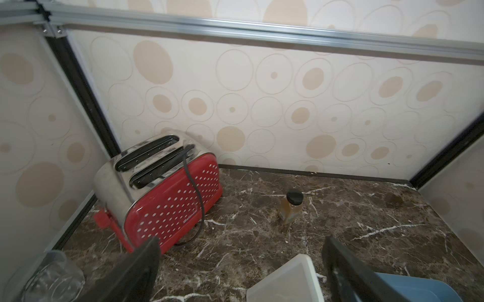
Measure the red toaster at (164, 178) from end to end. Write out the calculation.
True span ≈ 28.5 cm
Edge pixels: (114, 231), (198, 143)
Apparent span = √((198 - 114)² + (231 - 143)²) = 122 px
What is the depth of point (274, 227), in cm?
49.2
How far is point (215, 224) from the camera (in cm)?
48.4
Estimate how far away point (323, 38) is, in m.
0.394
